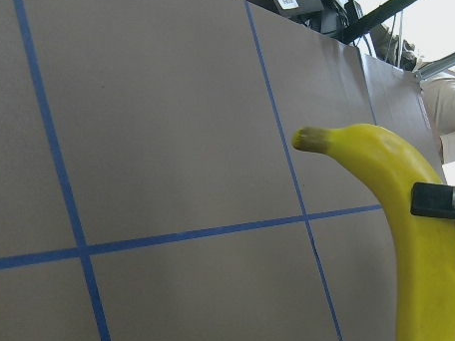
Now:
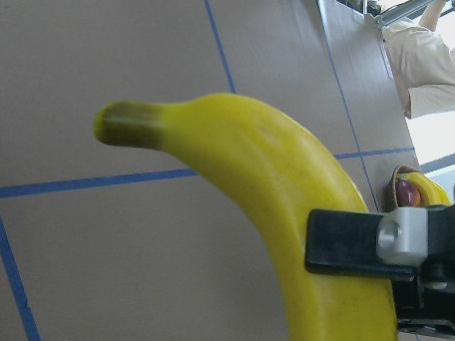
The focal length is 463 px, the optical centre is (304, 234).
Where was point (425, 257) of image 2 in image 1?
moved
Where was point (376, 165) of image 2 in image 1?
hidden
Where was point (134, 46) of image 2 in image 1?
[204, 114]
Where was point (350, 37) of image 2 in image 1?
[390, 91]
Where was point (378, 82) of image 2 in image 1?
[416, 131]
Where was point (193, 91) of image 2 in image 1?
[252, 151]
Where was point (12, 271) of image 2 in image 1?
[102, 320]
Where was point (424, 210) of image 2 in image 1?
moved
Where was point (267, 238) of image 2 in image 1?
moved
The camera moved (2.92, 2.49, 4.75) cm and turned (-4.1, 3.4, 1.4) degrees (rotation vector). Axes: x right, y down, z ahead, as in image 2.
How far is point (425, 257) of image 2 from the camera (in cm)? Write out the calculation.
Match in image 1: it moved, so can't triangulate
Estimated depth ≈ 15.7 cm
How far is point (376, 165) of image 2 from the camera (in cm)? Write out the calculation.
Match in image 1: hidden, so can't triangulate
Estimated depth ≈ 112.7 cm
